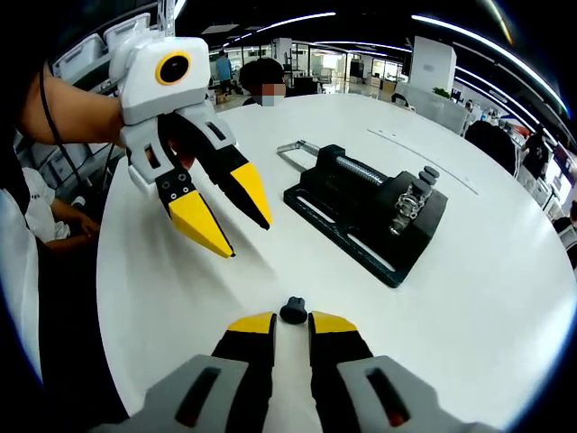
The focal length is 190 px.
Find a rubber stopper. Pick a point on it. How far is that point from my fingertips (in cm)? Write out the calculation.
Where the fingertips would meet: pixel (297, 310), depth ≈ 12.5 cm
Rubber stopper: pixel (293, 309), depth ≈ 11.7 cm
Ahead = object depth - fingertip depth = 11.7 - 12.5 = -0.8 cm
Right of the fingertips ≈ -0.3 cm
Down from the fingertips ≈ -0.4 cm
Distance = sqrt(ahead^2 + right^2 + down^2) = sqrt((-0.8)^2 + (-0.3)^2 + (-0.4)^2) = 0.9 cm
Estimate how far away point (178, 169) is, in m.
0.109
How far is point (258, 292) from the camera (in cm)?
13.8
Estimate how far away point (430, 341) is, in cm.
9.9
